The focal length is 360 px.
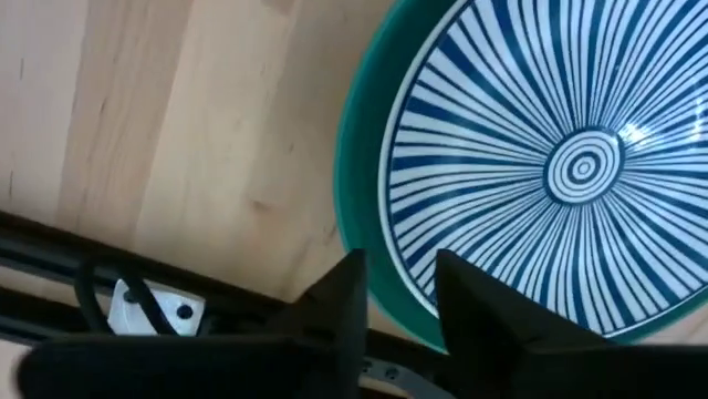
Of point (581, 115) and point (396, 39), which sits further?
point (581, 115)

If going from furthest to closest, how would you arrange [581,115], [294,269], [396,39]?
1. [294,269]
2. [581,115]
3. [396,39]

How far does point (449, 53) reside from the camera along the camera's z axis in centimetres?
15.4

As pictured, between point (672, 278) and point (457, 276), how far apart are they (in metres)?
0.21

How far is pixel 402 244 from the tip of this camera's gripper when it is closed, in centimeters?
7.7

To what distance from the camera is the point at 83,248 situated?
20.7cm

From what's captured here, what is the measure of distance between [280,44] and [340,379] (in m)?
0.17

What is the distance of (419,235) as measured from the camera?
187 millimetres

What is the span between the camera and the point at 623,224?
0.678 feet

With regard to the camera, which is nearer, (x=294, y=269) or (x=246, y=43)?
(x=246, y=43)

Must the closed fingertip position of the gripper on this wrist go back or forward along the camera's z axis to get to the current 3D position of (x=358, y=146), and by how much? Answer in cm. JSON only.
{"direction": "forward", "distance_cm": 5.1}

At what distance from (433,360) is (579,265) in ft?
0.38

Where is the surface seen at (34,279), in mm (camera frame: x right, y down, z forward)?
(-193, 45, 212)

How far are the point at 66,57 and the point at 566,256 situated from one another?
288 millimetres

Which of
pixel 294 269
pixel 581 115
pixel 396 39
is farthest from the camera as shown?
pixel 294 269

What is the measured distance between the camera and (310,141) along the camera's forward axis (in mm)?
203

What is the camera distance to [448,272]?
0.286 feet

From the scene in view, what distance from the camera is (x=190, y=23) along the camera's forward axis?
17.4cm

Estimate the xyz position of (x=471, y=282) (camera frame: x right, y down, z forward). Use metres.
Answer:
(0.026, 0.018, 0.080)

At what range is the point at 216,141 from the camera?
198 millimetres

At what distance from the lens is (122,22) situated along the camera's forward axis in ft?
0.56

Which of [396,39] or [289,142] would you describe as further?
[289,142]

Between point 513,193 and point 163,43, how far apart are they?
196 mm

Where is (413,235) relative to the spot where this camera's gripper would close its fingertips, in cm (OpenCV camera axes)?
(1.9, -0.3, 7.7)

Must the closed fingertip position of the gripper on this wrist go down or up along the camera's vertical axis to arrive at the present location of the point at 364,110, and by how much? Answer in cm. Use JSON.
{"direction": "up", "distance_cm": 5.9}

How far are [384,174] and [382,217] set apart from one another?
22 mm

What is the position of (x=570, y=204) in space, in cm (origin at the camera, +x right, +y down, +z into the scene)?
(12.1, 0.0, 20.1)
